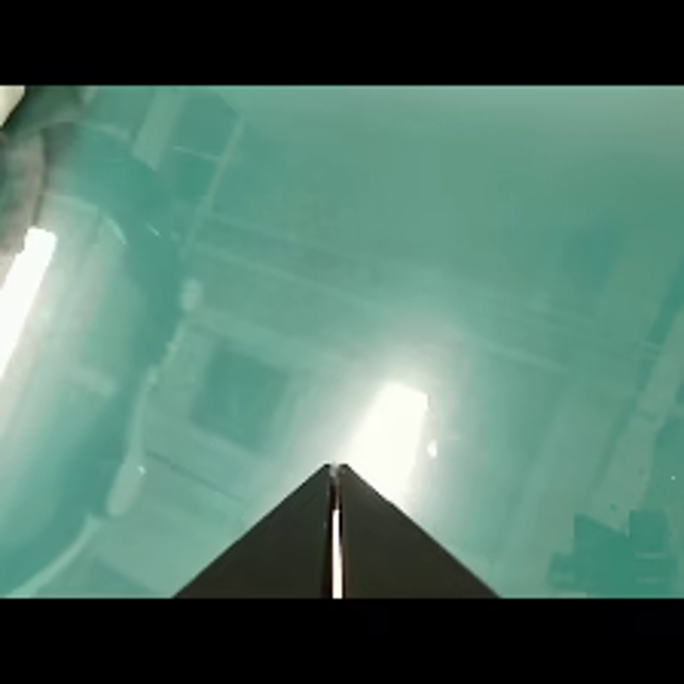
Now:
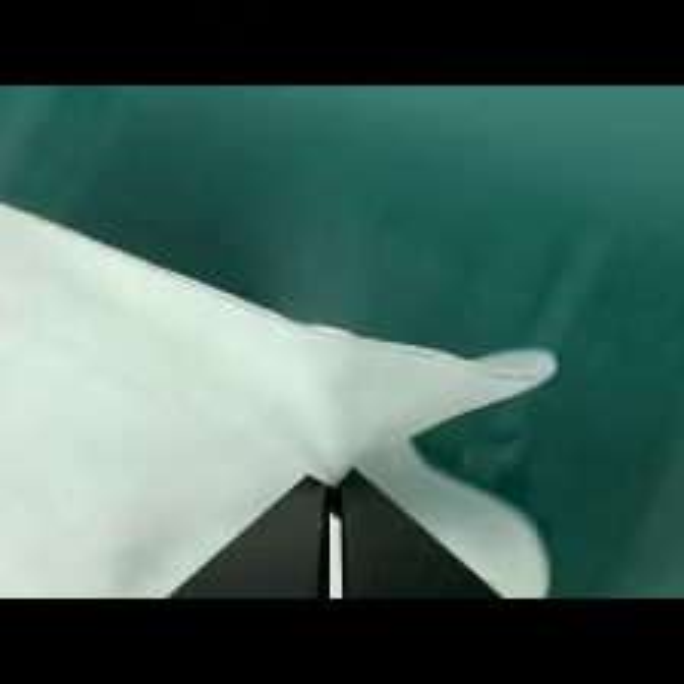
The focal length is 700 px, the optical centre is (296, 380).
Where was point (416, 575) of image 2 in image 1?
on the gripper
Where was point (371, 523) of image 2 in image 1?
on the gripper
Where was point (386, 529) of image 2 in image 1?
on the gripper
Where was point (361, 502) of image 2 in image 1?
on the gripper
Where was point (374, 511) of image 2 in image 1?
on the gripper
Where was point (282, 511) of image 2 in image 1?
on the gripper
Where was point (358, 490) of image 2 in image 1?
on the gripper
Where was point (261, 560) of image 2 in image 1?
on the gripper
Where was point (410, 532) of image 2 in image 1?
on the gripper
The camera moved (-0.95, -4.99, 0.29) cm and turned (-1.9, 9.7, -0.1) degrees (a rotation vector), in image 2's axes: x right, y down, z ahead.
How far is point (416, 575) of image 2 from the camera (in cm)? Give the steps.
Same point in image 1: it moves with the camera, so can't triangulate
Depth by eye ≈ 11.1 cm
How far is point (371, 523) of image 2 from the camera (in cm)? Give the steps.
Same point in image 1: it moves with the camera, so can't triangulate
Depth by eye ≈ 13.3 cm
